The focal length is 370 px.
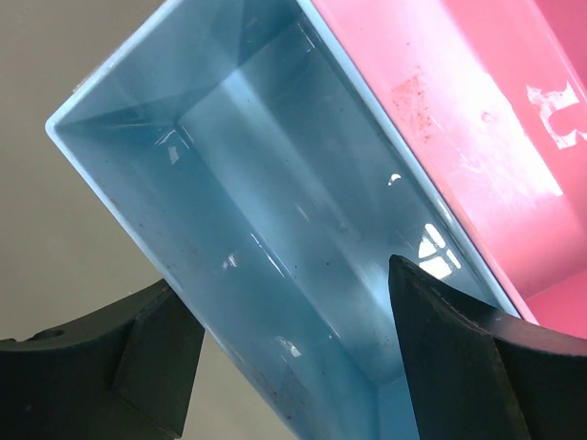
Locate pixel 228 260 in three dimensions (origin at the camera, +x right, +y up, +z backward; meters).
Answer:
(-0.024, -0.015, -0.137)

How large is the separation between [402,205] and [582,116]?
0.253 feet

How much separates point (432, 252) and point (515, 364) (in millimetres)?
107

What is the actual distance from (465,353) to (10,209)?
21.1 cm

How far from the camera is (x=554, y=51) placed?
0.460ft

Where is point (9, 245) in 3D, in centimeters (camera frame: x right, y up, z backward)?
(-14.6, -1.3, -19.1)

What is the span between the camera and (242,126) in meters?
0.161

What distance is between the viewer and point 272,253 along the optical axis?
0.568ft

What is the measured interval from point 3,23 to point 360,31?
6.14 inches

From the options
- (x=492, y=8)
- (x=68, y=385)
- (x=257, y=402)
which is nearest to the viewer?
(x=68, y=385)

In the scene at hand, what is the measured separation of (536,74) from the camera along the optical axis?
14.3 centimetres

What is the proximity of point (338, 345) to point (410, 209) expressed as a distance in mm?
73

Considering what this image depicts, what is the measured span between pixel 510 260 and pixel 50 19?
0.227m

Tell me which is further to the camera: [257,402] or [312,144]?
[257,402]

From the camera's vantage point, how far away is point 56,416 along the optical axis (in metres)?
0.062

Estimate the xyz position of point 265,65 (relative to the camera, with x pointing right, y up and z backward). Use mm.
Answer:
(-12, 64, -154)

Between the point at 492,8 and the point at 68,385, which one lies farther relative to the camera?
the point at 492,8

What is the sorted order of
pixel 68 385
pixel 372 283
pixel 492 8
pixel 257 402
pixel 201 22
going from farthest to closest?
pixel 257 402, pixel 372 283, pixel 492 8, pixel 201 22, pixel 68 385

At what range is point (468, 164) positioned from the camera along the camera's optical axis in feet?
0.505

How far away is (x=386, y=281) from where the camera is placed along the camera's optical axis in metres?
0.171

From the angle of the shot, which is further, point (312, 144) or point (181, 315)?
point (312, 144)

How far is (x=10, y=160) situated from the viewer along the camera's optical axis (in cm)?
17.9

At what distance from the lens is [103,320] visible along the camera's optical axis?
0.086m
